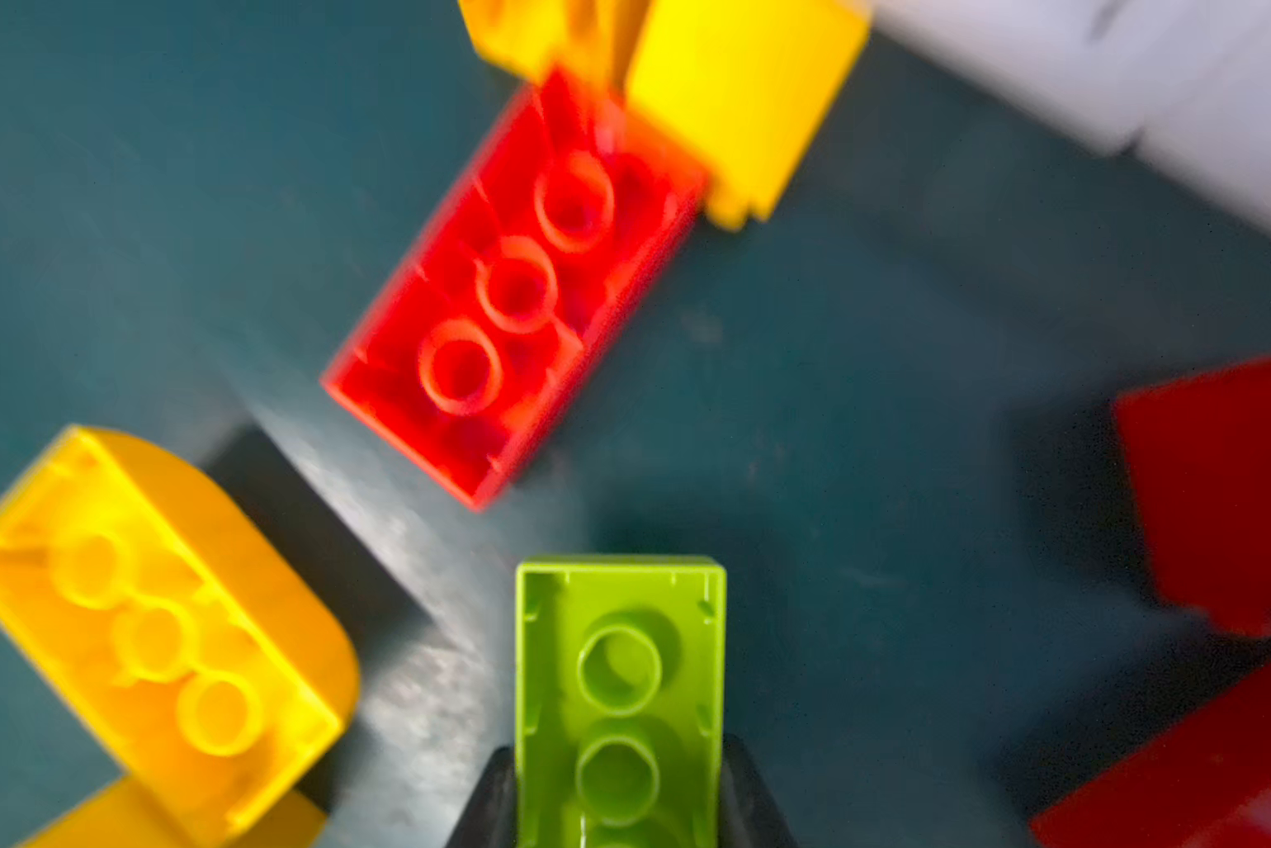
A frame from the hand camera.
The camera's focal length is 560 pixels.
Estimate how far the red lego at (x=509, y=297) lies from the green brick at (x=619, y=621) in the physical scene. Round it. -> Roughly 2 inches.
